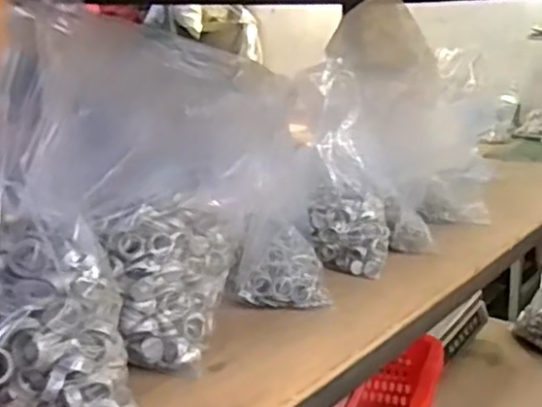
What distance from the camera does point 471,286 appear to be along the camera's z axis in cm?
82.0

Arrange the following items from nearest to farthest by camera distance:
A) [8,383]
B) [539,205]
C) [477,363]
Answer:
[8,383] < [539,205] < [477,363]

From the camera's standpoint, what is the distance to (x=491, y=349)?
53.56 inches

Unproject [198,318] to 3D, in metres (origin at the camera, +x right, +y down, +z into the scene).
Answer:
(-0.067, 0.107, 0.638)

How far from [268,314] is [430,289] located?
0.613ft

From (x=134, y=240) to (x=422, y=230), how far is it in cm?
41.7

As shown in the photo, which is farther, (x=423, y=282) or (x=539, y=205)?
(x=539, y=205)

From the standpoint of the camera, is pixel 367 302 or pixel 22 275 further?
pixel 367 302

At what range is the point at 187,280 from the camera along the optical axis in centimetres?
64.8

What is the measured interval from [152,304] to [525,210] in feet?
2.21

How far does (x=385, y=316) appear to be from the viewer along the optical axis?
0.70 m

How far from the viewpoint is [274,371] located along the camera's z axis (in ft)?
2.00

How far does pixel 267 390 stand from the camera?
57.6cm

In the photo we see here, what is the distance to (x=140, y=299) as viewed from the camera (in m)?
0.62

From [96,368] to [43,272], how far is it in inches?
3.26

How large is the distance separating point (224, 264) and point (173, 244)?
0.07 m

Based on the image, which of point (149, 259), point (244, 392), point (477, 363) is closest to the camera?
point (244, 392)

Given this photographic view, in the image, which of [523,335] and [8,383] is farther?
[523,335]

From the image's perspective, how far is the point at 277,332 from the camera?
69.1 cm

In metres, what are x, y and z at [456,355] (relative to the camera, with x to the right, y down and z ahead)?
(0.369, 0.303, 1.324)

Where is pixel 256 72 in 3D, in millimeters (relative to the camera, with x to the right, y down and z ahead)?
(-13, -129, 684)

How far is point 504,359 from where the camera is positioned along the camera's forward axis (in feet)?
4.33

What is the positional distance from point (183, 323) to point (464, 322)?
0.85 metres
